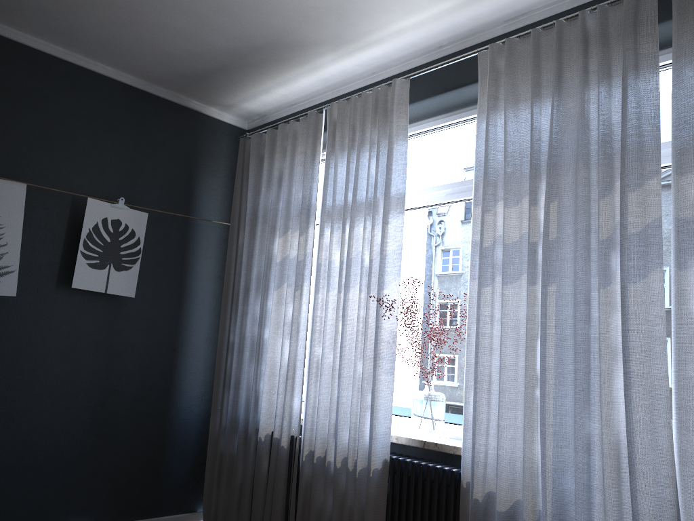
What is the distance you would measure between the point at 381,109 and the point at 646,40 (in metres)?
1.41

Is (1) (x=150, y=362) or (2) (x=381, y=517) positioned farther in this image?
(1) (x=150, y=362)

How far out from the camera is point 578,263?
2.42 meters

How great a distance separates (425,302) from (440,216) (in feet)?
1.68

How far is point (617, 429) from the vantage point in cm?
223

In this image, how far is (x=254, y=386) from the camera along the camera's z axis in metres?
3.87

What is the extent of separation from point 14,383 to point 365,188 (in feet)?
7.61

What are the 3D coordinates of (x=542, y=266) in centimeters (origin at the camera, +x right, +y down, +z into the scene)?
(83, -1, 254)

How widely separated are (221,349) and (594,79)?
2.88 metres

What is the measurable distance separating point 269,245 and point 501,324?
1851 millimetres

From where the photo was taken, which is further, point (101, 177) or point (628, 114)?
point (101, 177)

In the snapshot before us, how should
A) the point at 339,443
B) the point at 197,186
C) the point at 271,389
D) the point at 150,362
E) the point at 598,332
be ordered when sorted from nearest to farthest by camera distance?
the point at 598,332 → the point at 339,443 → the point at 271,389 → the point at 150,362 → the point at 197,186

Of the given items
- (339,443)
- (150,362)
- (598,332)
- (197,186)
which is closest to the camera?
(598,332)

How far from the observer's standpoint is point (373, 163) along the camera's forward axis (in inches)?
134

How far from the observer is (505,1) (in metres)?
2.95

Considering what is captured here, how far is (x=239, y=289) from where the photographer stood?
424 cm

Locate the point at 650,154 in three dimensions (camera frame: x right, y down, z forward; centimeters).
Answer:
(118, -45, 234)

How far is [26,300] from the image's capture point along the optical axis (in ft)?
11.6

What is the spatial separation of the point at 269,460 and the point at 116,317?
4.46ft

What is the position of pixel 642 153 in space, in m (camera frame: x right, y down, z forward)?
(1.15, -0.45, 2.34)

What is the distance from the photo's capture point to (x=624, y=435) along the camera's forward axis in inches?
88.0

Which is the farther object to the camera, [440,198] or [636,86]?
[440,198]

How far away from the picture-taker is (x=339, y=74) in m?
3.83
